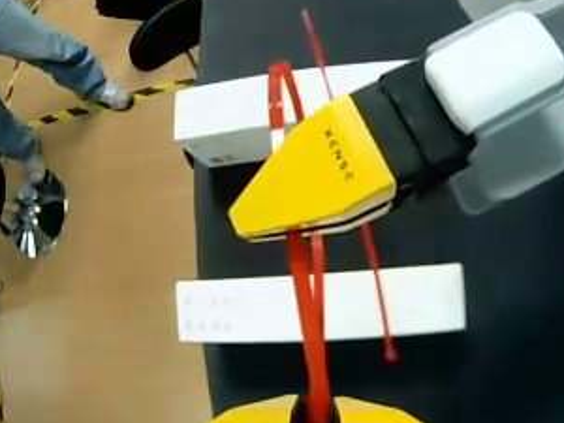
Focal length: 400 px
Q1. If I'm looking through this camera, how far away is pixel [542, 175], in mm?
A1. 88

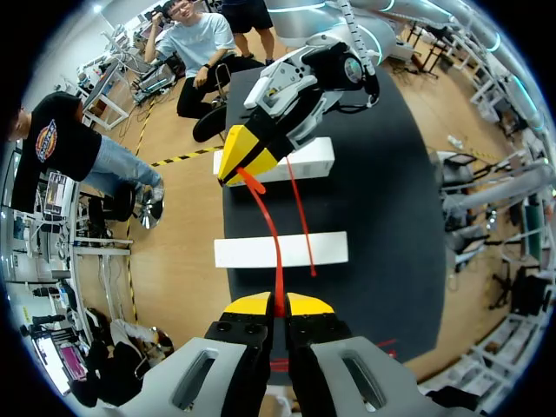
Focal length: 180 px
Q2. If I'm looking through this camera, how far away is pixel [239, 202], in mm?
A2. 499

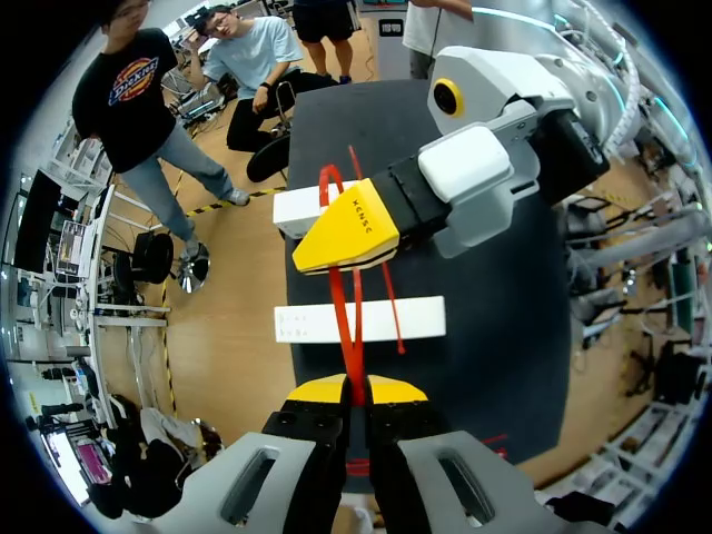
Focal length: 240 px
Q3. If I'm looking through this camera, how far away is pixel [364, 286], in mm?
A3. 479

